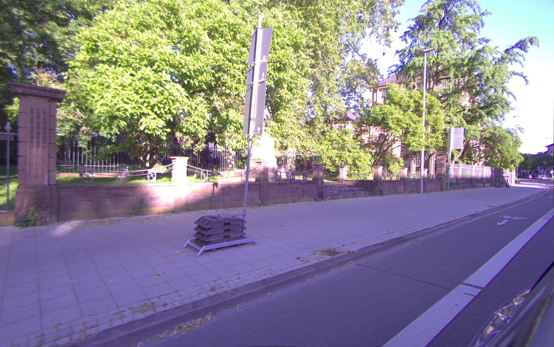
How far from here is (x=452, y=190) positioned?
806 inches

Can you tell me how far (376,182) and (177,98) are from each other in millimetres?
11787

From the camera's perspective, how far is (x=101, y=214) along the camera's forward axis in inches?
263

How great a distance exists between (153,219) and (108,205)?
1.12 m

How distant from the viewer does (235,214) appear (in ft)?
25.3

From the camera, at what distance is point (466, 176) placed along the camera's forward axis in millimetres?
24346

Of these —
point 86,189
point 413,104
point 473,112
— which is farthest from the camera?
point 473,112

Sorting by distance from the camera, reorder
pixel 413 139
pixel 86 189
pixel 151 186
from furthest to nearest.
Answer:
pixel 413 139, pixel 151 186, pixel 86 189

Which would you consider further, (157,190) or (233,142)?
(233,142)

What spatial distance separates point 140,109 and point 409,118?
15.5 metres

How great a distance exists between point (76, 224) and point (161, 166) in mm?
2339

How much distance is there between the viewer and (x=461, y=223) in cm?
832

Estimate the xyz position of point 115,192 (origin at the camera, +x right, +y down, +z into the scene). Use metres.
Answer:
(-3.78, 0.52, 6.87)

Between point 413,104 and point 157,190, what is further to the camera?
point 413,104

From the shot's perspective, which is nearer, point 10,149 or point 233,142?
point 10,149

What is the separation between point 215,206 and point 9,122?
197 inches

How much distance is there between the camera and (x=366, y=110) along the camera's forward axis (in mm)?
21164

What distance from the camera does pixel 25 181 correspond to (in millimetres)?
5737

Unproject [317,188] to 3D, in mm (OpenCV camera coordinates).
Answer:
(1824, 719, 11718)

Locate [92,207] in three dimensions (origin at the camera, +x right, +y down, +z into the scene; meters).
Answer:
(-4.15, 0.82, 6.55)

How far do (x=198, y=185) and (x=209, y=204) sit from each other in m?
0.63

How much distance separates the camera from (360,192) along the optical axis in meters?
14.4

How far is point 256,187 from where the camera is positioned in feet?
31.8
